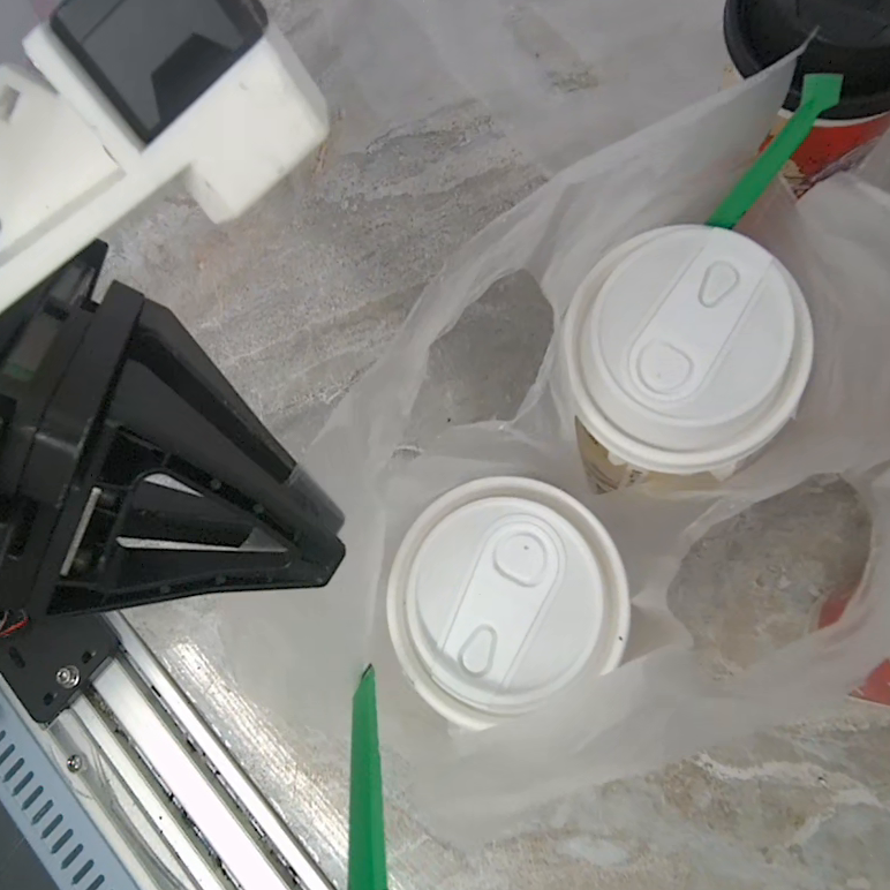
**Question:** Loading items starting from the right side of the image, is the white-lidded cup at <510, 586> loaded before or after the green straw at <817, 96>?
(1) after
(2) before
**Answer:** 1

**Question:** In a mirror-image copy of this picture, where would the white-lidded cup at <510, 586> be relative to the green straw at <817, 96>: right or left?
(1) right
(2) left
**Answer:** 1

